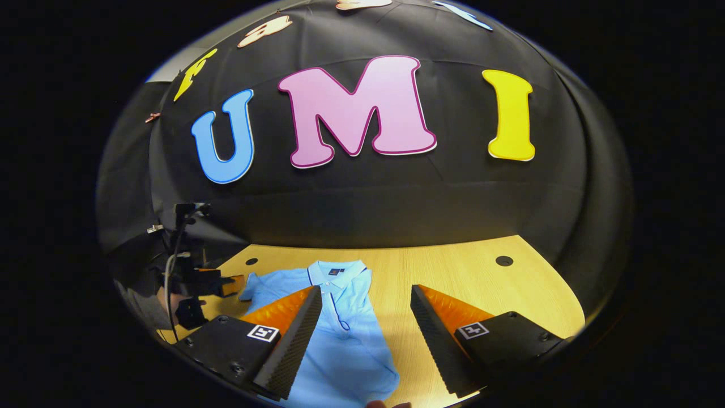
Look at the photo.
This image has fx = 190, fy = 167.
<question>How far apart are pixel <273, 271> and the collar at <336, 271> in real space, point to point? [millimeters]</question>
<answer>206 millimeters</answer>
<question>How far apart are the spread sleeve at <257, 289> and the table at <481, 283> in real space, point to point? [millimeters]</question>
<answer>560 millimeters</answer>
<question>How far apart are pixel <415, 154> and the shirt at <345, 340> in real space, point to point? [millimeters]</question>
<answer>453 millimeters</answer>
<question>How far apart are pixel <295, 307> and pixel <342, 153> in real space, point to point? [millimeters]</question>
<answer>381 millimeters</answer>
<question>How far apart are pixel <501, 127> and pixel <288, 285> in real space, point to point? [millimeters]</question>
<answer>731 millimeters</answer>
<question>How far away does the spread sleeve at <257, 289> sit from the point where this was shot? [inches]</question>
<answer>15.6 inches</answer>
